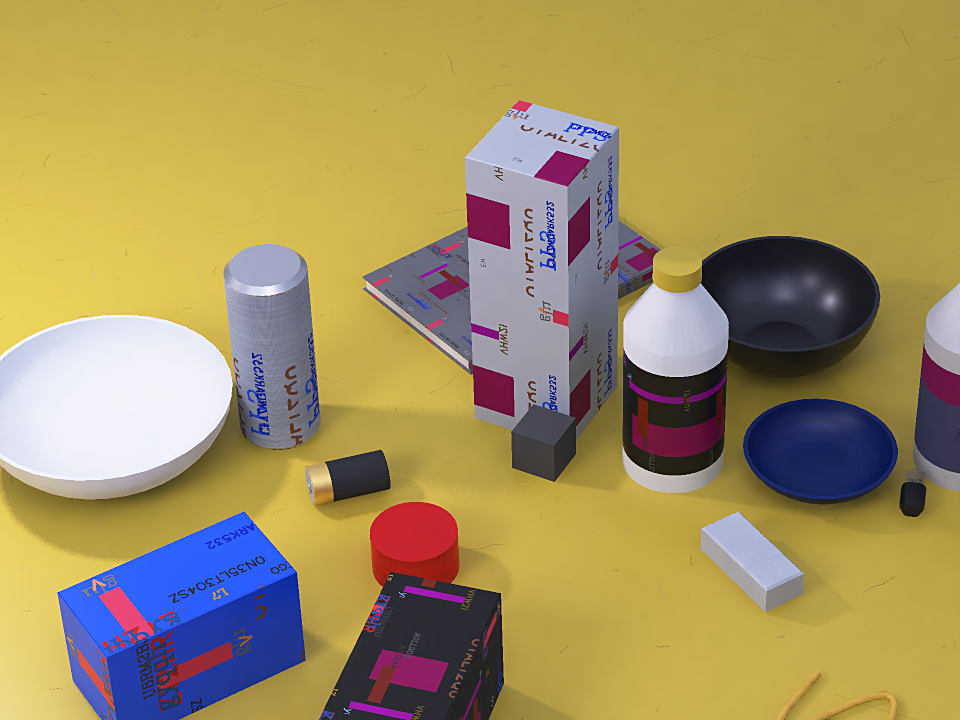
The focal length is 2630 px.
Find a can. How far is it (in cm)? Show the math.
Pixel: (272, 346)
Opposite edges: (262, 244), (281, 449)
Span in pixels = sqrt((281 - 262)^2 + (449 - 244)^2) = 206 px
True span: about 13.9 cm
Depth = focal length * true span / span in pixels = 2630 * 13.9 / 206 = 177.5 cm
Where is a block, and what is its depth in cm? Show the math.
Pixel: (752, 561)
Opposite edges: (713, 523), (791, 599)
Span in pixels = sqrt((791 - 713)^2 + (599 - 523)^2) = 109 px
True span: about 6.9 cm
Depth = focal length * true span / span in pixels = 2630 * 6.9 / 109 = 166.5 cm
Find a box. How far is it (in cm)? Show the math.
Pixel: (184, 624)
Opposite edges: (72, 675), (297, 578)
Span in pixels = sqrt((297 - 72)^2 + (675 - 578)^2) = 245 px
True span: about 14.8 cm
Depth = focal length * true span / span in pixels = 2630 * 14.8 / 245 = 158.9 cm
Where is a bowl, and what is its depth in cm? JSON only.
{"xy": [791, 303], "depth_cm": 181.3}
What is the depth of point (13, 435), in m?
1.716
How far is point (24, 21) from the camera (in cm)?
214.9
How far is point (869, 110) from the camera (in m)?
2.013
